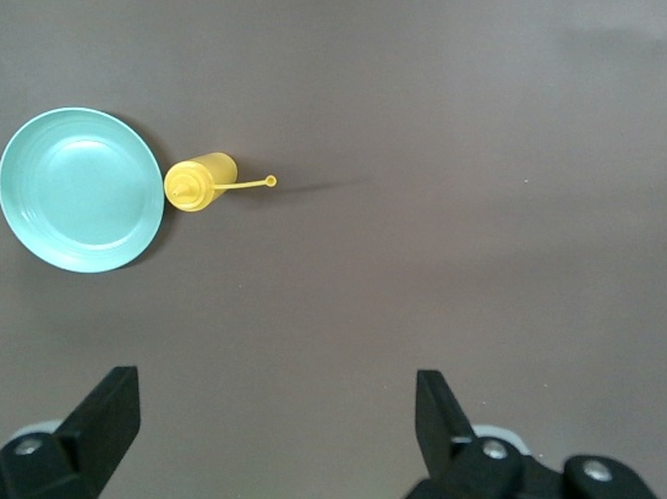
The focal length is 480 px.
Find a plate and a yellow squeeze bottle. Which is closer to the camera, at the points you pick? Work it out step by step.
Plate: at (80, 180), depth ≈ 57.8 cm
Yellow squeeze bottle: at (200, 180), depth ≈ 43.3 cm
Depths: 43.3 < 57.8
Answer: yellow squeeze bottle
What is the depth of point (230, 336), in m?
0.62
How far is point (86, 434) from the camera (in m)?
0.12
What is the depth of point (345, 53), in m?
0.55
